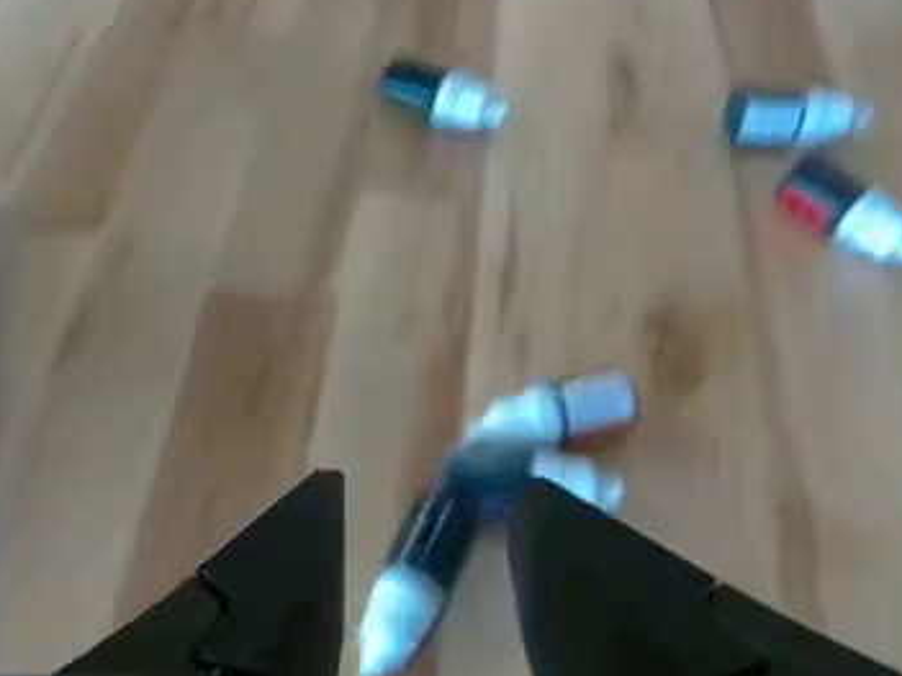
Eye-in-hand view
In the wrist cam view, is the small bottle located at <831, 201> up or down from where the gripper points, and by how much?
up by 1.5 cm
What's the horizontal offset of the small bottle located at <831, 201> from the tool tip in this view?
1: left by 14.5 cm
2: right by 14.5 cm
2
What's the forward offset of the small bottle located at <831, 201> from the fingertips along the tool axis?
1: 18.4 cm
2: 55.4 cm
3: 31.9 cm
1
